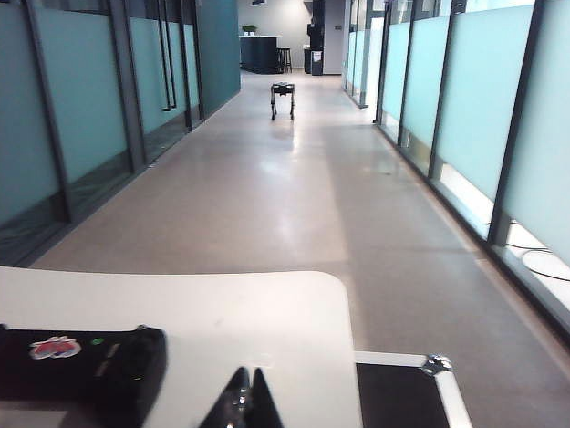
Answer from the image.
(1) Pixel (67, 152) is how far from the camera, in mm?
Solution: ~2406 mm.
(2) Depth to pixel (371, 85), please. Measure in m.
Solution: ~5.516 m.
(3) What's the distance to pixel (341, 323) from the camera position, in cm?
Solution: ~50.6 cm.
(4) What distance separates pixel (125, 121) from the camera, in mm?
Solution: ~3172 mm.
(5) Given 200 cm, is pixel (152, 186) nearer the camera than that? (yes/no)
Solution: No.
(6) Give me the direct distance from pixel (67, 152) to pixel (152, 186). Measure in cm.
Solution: ~83.7 cm.
